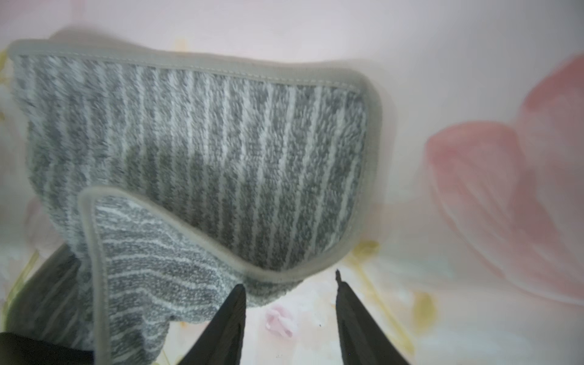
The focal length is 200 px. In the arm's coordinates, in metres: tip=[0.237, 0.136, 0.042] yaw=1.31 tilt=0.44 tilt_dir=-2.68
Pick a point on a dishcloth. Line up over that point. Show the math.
Dishcloth: pixel (205, 142)
Where the gripper would land: (306, 260)
Gap right in the picture ≈ -0.062 m
Gap up in the picture ≈ 0.067 m
Picture right, in the arm's axes = (cos(yaw), sin(yaw)) = (cos(1.31), sin(1.31)) = (0.258, 0.966)
Picture up, in the arm's axes = (-sin(yaw), cos(yaw)) = (-0.966, 0.258)
Move = gap right × picture right + gap up × picture up = -0.062 × (0.258, 0.966) + 0.067 × (-0.966, 0.258) = (-0.081, -0.043) m
Goal = tip + move = (0.237, 0.136) + (-0.081, -0.043) = (0.156, 0.093) m
Distance to move = √((-0.081)² + (-0.043)²) = 0.092 m
Already lined up (within 0.02 m)? 0.092 ≥ 0.02, so no
